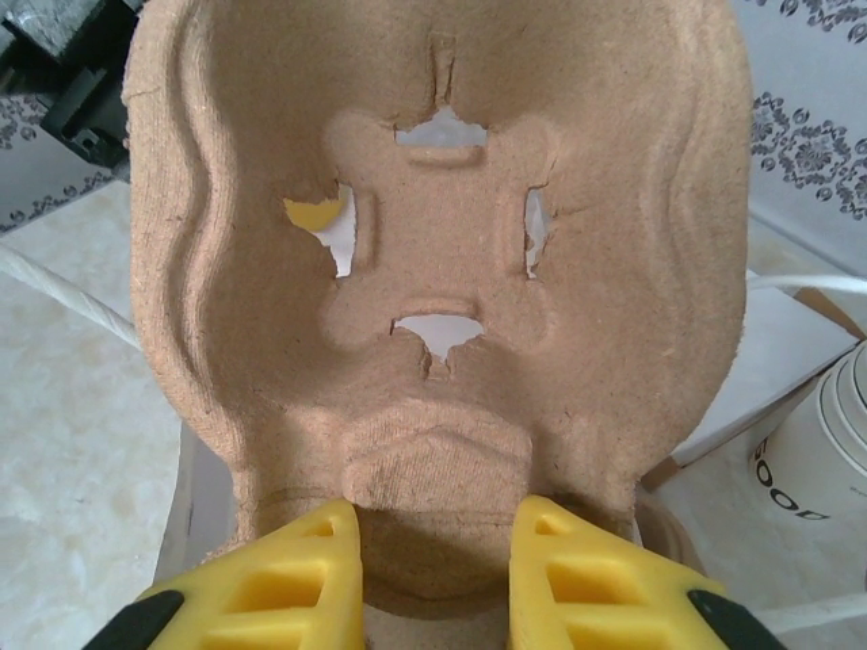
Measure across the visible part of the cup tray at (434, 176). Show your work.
Real size ≈ 9.8 cm
Edge pixels: (136, 325), (741, 325)
Size in the image = 741 - 136 = 605 px
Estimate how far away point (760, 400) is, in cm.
37.8
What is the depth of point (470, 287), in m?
0.13
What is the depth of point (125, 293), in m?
0.49
